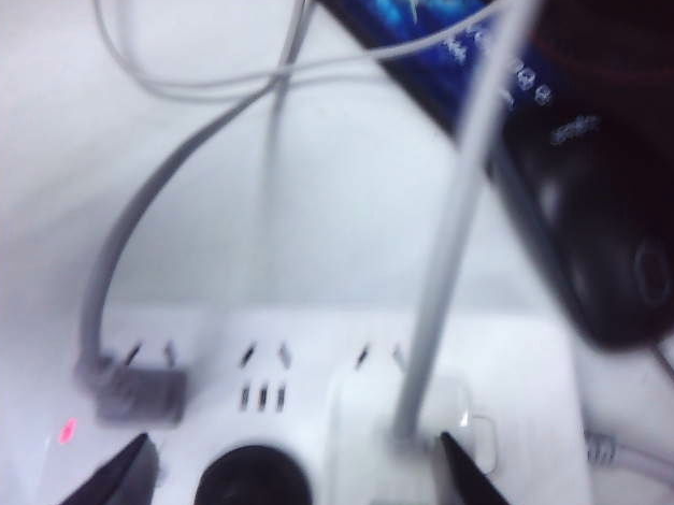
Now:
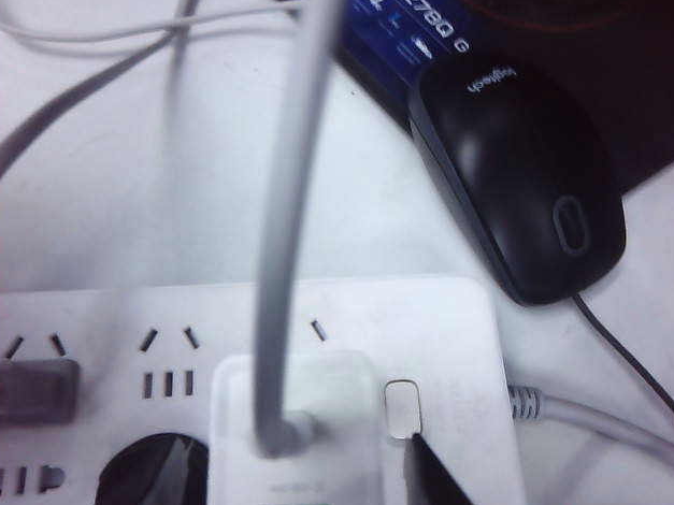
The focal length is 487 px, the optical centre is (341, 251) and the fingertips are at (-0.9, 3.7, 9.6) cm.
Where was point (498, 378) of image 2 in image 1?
[573, 421]
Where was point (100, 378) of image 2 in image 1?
[203, 387]
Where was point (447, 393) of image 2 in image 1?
[524, 431]
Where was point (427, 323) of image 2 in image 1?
[506, 361]
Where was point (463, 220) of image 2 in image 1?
[542, 263]
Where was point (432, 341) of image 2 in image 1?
[513, 377]
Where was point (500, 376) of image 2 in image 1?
[576, 419]
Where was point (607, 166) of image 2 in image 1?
out of view
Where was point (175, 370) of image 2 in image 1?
[269, 386]
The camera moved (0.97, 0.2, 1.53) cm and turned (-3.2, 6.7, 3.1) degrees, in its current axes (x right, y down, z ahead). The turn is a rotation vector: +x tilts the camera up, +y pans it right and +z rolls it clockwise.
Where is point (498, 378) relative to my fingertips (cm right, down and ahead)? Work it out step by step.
Same point in image 1: (573, 421)
Lens distortion: small, but the shift is too small to rely on once the turn is undone
Depth ≈ 16.6 cm
Right of the camera = (x - centre x) * depth / focal length = (498 - 341) * 16.6 / 487 = 5.4 cm
Down from the camera = (y - centre y) * depth / focal length = (378 - 251) * 16.6 / 487 = 4.3 cm
Offset = (right, down, depth) - fingertips = (5.4, 4.3, 16.6) - (-0.9, 3.7, 9.6) = (6.3, 0.6, 7.0) cm
If I closed now, would that point be between the fingertips? no
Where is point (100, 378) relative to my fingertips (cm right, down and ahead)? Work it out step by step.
Same point in image 1: (203, 387)
Lens distortion: small
Corrected for the turn = (203, 387) rotated by (3.2, -6.7, -3.1) degrees = (149, 372)
Parallax in x = 149 - 100 = 49 px
Pixels from centre = 149 - 341 = -192 px
Depth = (focal length * move right - pixels from centre * move ahead) / parallax = (487 * 0.97 - (-192) * 1.53) / 49 = (472.39 - (-293.76)) / 49 = 766.15 / 49 = 15.6 cm
Right of the camera = (x - centre x) * depth / focal length = (100 - 341) * 15.6 / 487 = -7.7 cm
Down from the camera = (y - centre y) * depth / focal length = (378 - 251) * 15.6 / 487 = 4.1 cm
Offset = (right, down, depth) - fingertips = (-7.7, 4.1, 15.6) - (-0.9, 3.7, 9.6) = (-6.8, 0.4, 6.0) cm
If I closed now, would that point be between the fingertips? no
